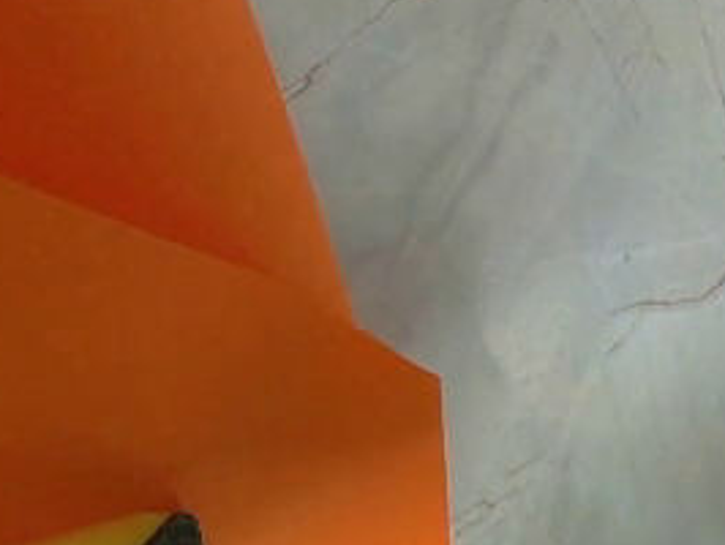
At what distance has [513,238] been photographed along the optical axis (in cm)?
11.4

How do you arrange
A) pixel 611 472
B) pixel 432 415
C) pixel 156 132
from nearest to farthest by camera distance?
pixel 156 132, pixel 432 415, pixel 611 472

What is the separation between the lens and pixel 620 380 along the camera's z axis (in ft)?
0.431

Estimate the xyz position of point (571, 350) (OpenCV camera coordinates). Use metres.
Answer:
(0.024, 0.009, 0.124)

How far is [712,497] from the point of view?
15.1cm

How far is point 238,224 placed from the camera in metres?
0.092

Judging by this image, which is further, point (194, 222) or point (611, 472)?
point (611, 472)

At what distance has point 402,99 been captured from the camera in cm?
10.0

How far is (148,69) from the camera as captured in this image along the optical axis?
83 millimetres

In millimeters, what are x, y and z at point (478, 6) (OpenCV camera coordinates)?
(11, -26, 102)

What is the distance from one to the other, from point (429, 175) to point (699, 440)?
6.6 centimetres

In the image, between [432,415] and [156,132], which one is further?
[432,415]

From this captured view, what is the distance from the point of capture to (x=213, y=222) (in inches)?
3.56

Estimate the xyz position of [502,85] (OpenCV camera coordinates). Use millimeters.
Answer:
(14, -19, 107)

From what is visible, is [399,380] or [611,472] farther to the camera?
[611,472]

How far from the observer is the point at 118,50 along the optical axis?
8.1cm

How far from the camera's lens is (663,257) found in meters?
0.130

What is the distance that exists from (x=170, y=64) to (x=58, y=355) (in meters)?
0.024

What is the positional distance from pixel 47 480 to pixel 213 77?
0.111 ft

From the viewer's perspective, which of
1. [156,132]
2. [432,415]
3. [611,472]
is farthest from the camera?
[611,472]

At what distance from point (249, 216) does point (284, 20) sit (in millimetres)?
17

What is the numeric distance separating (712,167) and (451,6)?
0.049 meters
